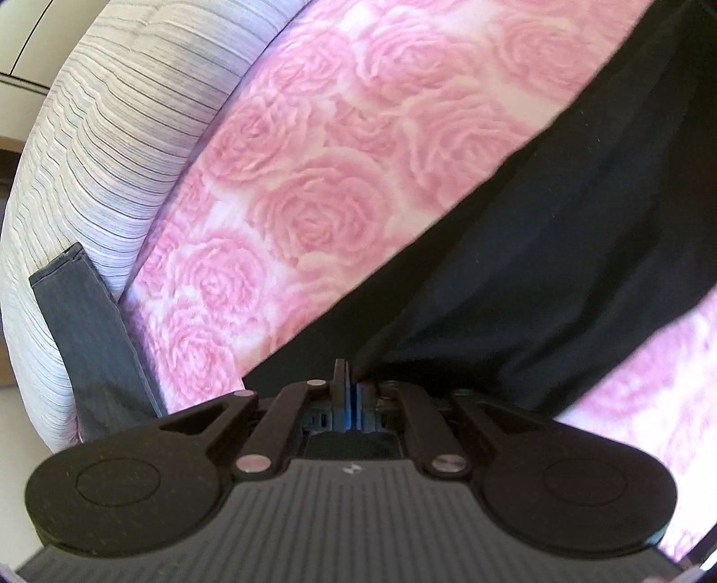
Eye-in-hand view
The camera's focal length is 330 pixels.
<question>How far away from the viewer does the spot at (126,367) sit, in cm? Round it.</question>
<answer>37 centimetres</answer>
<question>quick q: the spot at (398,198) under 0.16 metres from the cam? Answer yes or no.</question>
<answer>No</answer>
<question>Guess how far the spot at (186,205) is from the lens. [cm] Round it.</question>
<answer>36 centimetres</answer>
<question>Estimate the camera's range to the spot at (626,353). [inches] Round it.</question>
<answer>8 inches</answer>
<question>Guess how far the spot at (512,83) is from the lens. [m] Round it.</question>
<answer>0.23 metres</answer>
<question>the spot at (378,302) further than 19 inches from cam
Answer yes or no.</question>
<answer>No</answer>
